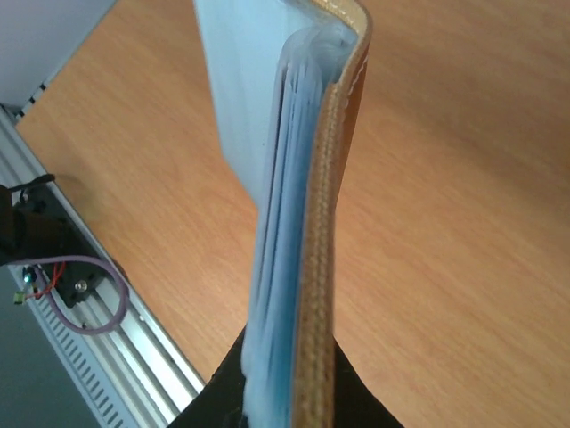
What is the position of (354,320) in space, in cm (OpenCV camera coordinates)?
(7.2, 10.8, 34.6)

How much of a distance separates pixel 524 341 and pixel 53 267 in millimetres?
532

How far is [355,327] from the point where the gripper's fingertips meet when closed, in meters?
0.27

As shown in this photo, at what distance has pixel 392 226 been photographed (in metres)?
0.35

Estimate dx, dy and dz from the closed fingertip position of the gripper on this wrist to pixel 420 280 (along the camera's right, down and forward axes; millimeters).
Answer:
(132, 32, 240)

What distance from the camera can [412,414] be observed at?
31.4 centimetres

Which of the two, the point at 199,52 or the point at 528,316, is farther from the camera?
the point at 199,52

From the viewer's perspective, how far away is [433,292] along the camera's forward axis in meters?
0.33

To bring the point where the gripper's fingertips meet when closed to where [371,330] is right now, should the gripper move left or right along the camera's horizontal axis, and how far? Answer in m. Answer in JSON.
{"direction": "right", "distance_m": 0.086}

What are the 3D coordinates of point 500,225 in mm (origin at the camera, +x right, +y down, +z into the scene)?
(204, 13, 324)

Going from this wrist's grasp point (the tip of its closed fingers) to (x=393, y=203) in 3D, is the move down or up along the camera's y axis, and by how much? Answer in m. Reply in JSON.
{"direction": "up", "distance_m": 0.042}

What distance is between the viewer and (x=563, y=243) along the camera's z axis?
1.003 feet

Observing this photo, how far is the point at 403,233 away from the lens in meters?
0.35

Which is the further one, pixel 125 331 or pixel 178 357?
pixel 125 331

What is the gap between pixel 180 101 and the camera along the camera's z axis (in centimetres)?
47.3

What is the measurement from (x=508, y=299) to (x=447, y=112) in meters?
0.19

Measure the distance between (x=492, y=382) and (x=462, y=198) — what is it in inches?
6.51

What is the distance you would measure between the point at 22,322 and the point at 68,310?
82 millimetres

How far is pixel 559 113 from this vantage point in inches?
12.93

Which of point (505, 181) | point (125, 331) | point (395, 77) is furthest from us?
point (125, 331)

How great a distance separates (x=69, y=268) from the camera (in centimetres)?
45.3

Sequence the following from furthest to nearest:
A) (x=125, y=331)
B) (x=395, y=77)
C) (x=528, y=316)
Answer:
(x=125, y=331)
(x=395, y=77)
(x=528, y=316)

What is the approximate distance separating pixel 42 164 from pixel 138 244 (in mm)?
234

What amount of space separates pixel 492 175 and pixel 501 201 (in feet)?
0.09

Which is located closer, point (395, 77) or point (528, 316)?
point (528, 316)

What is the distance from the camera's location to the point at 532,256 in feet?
1.02

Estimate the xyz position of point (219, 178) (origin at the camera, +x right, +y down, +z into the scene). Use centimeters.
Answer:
(-7.7, -4.0, 42.8)
